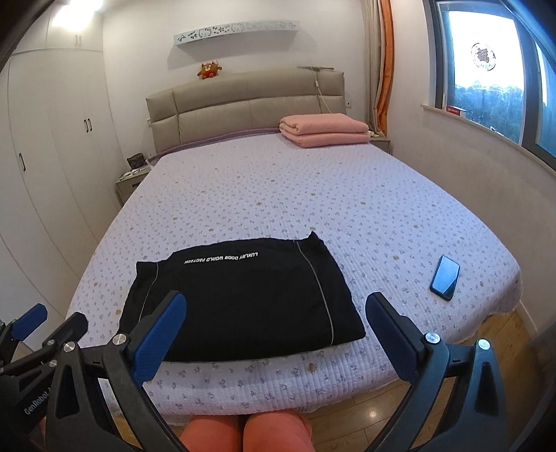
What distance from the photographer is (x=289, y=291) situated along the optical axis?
38.6cm

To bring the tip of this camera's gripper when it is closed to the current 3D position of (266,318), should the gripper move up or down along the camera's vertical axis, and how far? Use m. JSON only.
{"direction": "down", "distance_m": 0.111}

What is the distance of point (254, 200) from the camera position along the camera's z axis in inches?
34.95

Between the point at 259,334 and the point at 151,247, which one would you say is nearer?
the point at 259,334

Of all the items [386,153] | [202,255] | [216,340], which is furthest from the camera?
[386,153]

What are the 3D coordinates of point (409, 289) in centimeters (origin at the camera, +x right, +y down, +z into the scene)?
(35.8, 15.2, 48.4)

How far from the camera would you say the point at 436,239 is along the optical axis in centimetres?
62.0

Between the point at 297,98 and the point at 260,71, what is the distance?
474 millimetres

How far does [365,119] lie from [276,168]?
1818 mm

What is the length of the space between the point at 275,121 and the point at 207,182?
114.7 centimetres

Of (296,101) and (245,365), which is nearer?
(245,365)

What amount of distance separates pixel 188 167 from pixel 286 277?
48.44 inches

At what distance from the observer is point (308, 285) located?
1.298 feet

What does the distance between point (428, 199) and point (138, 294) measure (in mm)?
1177

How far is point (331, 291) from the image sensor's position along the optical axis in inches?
15.10

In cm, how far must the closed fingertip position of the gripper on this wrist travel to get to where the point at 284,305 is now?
25.4

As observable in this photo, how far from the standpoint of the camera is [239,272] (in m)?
0.42

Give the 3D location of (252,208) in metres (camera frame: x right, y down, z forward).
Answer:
(-0.095, -0.098, 0.844)

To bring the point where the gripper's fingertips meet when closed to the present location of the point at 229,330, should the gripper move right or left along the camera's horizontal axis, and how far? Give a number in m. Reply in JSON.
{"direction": "left", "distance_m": 0.082}

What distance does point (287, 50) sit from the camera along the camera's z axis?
1.64 meters

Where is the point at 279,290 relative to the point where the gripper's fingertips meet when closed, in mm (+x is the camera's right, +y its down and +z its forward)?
(5, 71, 261)

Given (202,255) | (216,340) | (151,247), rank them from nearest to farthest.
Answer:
(216,340)
(202,255)
(151,247)

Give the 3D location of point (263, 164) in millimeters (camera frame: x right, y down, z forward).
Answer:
(-78, -400, 1222)

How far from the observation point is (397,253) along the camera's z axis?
59.1 centimetres

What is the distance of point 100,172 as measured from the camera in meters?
1.51

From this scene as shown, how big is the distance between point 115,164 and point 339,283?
2.49 metres
